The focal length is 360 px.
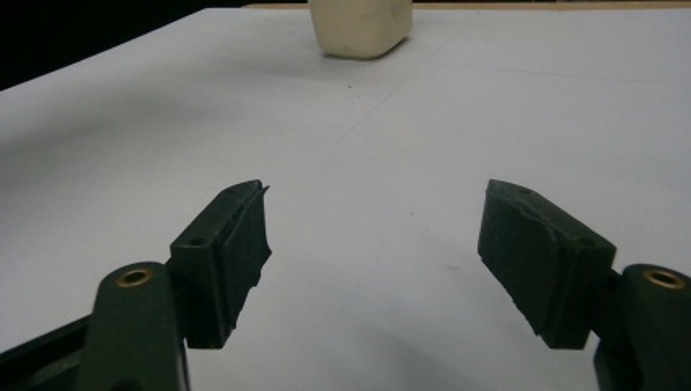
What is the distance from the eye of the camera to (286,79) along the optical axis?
338 millimetres

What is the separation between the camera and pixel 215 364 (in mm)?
136

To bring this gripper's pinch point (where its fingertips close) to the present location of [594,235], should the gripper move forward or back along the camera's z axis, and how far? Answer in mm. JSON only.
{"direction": "back", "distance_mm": 42}

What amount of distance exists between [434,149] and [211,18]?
53.5 cm

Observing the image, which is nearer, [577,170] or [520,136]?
[577,170]

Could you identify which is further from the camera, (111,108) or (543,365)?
(111,108)

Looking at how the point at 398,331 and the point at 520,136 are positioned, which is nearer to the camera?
the point at 398,331

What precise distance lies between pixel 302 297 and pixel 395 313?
0.040 m

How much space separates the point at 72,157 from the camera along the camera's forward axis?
28.7 centimetres

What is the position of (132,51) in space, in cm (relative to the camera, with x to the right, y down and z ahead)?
(-30.9, -21.0, 51.2)

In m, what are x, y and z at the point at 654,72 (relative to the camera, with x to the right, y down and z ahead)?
(0.210, -0.083, 0.239)

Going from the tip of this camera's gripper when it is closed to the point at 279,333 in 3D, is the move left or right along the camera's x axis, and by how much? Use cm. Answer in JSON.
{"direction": "left", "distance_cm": 3.5}

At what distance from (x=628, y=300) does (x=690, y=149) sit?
0.590 ft

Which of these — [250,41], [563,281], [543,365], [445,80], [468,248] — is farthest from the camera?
[250,41]

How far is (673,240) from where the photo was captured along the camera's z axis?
0.475 ft

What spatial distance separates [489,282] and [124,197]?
0.736ft

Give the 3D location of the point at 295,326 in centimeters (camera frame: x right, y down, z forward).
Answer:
(-2.0, 5.3, 14.3)

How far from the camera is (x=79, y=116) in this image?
355mm

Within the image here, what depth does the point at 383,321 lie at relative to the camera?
0.139 m

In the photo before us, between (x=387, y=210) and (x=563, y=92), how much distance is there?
0.525ft

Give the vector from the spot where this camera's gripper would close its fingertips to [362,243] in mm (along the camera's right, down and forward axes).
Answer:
(0, 17, 58)

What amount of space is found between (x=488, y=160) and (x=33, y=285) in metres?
0.254

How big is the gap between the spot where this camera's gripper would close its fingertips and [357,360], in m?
0.057

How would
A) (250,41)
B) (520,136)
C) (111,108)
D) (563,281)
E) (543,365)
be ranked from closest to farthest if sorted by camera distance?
(563,281) → (543,365) → (520,136) → (111,108) → (250,41)

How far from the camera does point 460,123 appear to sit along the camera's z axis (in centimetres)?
23.4

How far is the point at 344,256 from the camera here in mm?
166

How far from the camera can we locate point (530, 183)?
182mm
